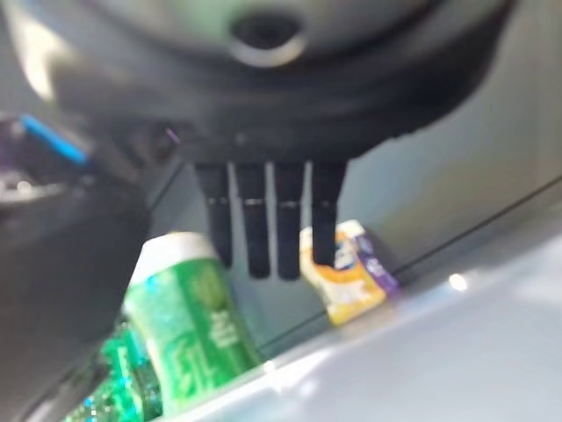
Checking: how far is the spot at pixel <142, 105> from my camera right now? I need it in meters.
0.061 m or so.
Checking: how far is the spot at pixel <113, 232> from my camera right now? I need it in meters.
0.069 m or so.
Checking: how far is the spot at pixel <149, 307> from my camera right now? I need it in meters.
0.111 m or so.
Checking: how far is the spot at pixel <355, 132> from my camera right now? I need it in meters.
0.066 m or so.
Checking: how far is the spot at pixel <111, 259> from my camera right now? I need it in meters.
0.075 m or so.
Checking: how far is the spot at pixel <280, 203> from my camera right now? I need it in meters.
0.120 m or so.
